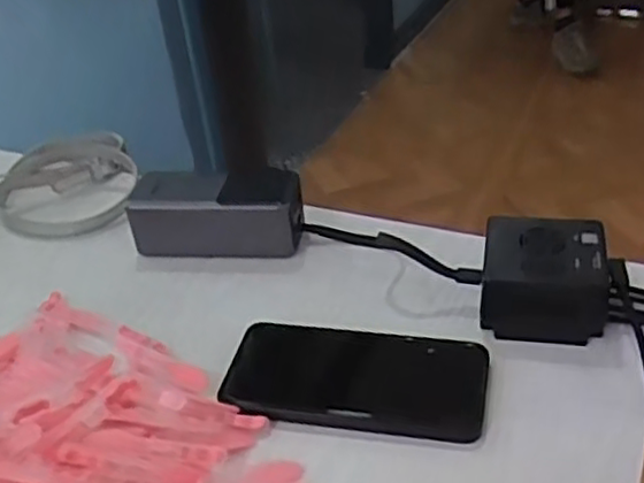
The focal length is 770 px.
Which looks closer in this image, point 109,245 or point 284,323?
point 284,323

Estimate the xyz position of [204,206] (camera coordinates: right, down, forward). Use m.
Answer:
(-0.089, -0.026, 0.581)

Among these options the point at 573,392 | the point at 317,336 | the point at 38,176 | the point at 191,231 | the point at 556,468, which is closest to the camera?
the point at 556,468

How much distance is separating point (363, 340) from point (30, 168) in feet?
1.233

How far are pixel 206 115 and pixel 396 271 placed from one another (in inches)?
44.87

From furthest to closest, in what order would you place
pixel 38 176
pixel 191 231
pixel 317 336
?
pixel 38 176 > pixel 191 231 > pixel 317 336

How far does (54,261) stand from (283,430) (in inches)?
10.71

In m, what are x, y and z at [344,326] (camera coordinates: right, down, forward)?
(0.015, 0.056, 0.513)

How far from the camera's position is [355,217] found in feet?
2.062

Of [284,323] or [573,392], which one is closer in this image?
[573,392]

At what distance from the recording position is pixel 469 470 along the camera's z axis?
16.55 inches

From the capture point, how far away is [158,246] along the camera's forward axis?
23.86 inches

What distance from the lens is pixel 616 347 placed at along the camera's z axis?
0.486m

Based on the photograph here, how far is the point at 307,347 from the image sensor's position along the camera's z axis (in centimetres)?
51.0

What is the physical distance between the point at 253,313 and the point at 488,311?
16.0cm

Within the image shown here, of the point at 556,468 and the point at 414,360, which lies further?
the point at 414,360

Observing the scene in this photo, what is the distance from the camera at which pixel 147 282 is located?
59.9 centimetres

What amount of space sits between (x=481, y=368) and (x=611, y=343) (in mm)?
87

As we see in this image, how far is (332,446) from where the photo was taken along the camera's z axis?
0.442m

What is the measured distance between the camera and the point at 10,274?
2.042 ft

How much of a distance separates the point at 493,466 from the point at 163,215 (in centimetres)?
31.1

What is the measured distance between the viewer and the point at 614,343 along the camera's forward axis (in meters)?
0.489

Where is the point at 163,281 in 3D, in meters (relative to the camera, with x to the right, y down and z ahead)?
(-0.122, 0.031, 0.595)
